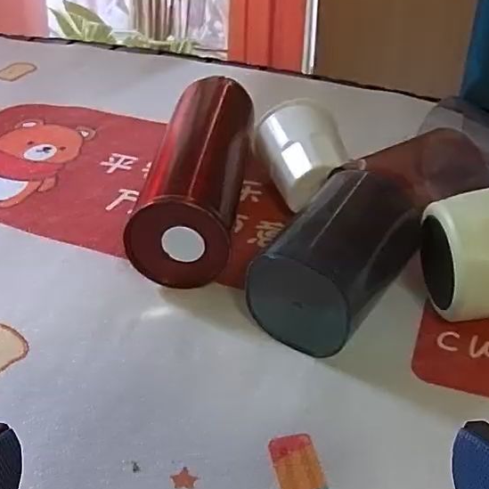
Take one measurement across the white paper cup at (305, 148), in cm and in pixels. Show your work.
Physical size ≈ 5.4 cm
Endpoints: (269, 168), (338, 132)
Apparent size = sqrt((338 - 269)^2 + (168 - 132)^2) = 78 px
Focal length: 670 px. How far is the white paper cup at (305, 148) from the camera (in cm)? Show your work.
Depth = focal length * physical size / apparent size = 670 * 5.4 / 78 = 46.4 cm
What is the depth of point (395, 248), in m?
0.36
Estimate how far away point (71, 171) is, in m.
0.50
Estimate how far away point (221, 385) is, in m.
0.34
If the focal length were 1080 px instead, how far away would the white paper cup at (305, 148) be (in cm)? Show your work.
Depth = focal length * physical size / apparent size = 1080 * 5.4 / 78 = 74.8 cm
